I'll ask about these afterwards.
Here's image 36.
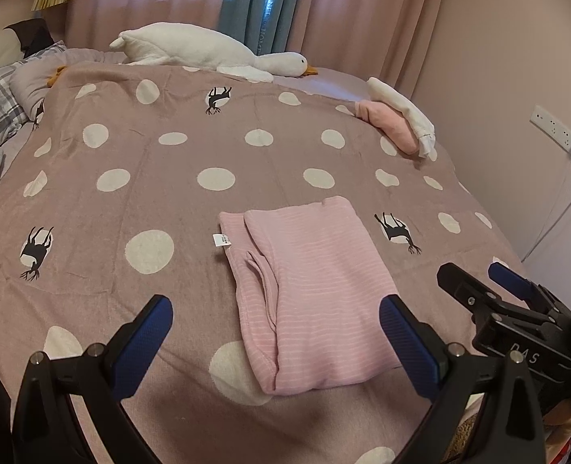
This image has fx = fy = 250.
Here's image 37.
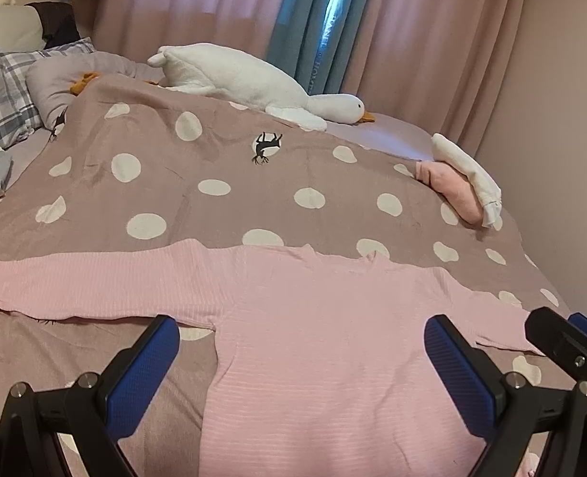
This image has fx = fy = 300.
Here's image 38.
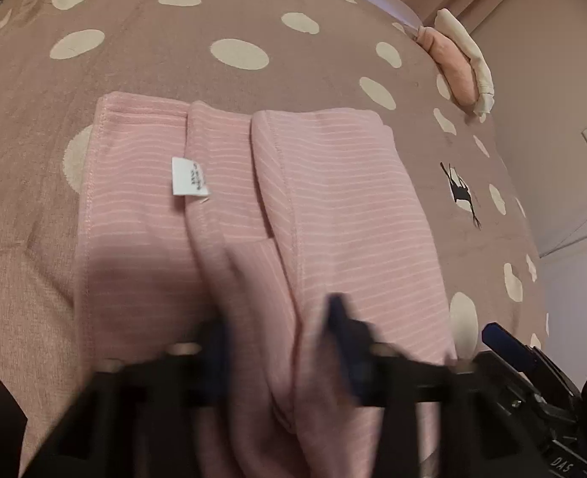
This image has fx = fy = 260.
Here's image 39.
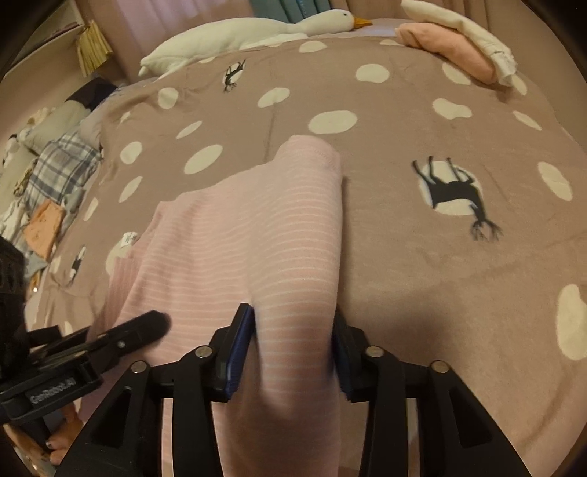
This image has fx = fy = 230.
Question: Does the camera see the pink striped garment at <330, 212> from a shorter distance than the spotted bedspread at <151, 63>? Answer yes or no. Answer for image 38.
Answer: Yes

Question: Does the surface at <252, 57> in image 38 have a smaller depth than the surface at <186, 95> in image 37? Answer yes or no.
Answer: Yes

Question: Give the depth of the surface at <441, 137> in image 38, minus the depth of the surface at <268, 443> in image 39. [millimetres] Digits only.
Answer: 286

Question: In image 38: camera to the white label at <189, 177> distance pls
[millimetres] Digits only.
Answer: 112

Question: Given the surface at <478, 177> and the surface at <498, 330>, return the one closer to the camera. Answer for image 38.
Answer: surface at <498, 330>

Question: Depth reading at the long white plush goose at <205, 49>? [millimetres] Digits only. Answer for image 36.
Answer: 595

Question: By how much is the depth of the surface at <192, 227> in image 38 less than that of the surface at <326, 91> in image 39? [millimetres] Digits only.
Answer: 208

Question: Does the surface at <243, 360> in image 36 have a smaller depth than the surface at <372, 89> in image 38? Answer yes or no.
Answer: Yes

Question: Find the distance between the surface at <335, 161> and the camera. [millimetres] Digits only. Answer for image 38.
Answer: 160

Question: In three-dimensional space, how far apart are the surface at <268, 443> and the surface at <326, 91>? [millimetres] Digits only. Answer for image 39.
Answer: 454

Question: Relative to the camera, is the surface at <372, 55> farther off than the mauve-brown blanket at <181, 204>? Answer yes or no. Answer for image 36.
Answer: Yes

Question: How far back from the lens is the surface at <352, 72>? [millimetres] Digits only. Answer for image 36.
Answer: 1240

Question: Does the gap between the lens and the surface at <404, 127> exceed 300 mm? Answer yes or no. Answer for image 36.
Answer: Yes

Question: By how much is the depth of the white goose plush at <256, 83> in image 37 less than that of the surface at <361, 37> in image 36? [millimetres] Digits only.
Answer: 318

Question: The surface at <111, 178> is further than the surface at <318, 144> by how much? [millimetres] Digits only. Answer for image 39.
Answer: 269

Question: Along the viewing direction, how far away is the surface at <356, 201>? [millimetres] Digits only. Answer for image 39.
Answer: 187

